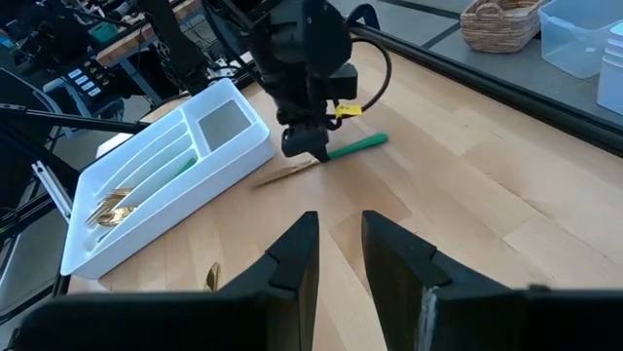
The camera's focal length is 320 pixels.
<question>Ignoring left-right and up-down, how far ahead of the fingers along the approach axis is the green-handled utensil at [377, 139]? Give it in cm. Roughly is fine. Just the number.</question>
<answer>35</answer>
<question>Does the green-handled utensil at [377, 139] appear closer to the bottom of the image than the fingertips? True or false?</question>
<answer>false</answer>
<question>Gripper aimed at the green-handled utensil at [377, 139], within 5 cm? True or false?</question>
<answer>false</answer>
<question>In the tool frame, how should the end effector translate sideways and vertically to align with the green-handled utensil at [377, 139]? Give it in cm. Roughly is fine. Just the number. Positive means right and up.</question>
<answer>9, -6</answer>
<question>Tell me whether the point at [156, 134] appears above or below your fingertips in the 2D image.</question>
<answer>above</answer>
